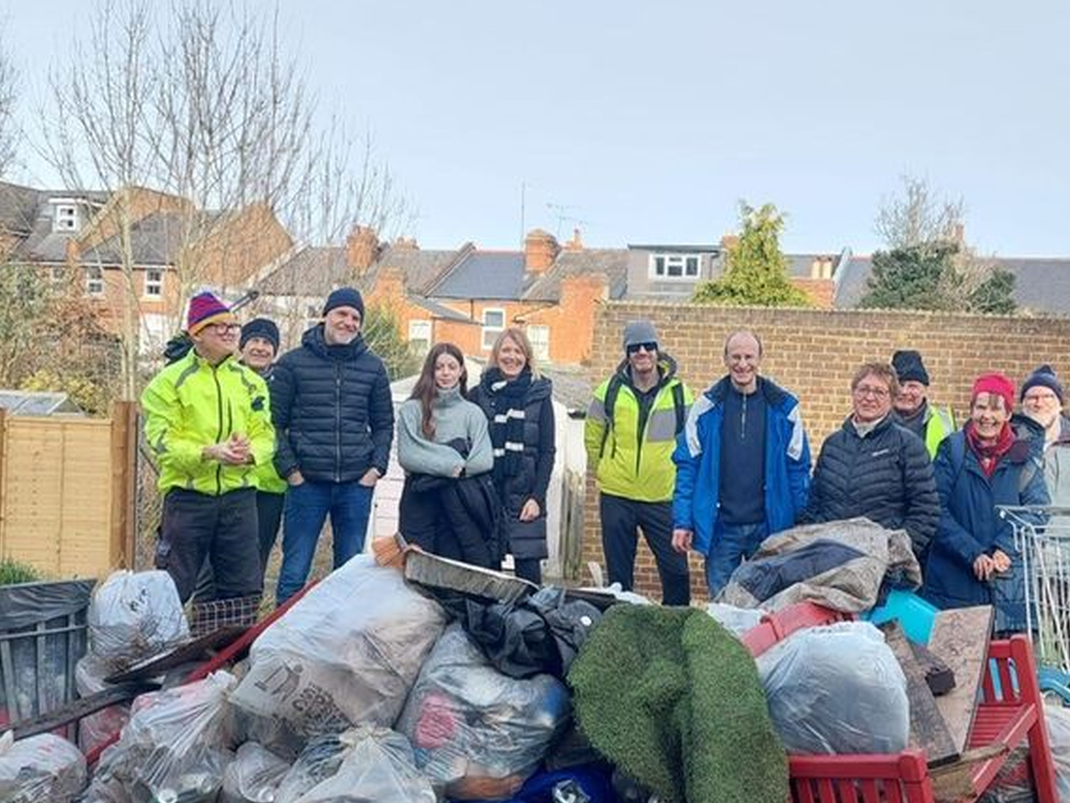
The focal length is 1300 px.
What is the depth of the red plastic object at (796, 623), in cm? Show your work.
Edges: (745, 646), (832, 609)
Real size ~ 33.1 cm
Size in pixels = sqrt((832 - 745)**2 + (646 - 609)**2) = 95 px
Distance from the camera = focal length * real size / size in pixels = 1300 * 33.1 / 95 = 452.9 cm
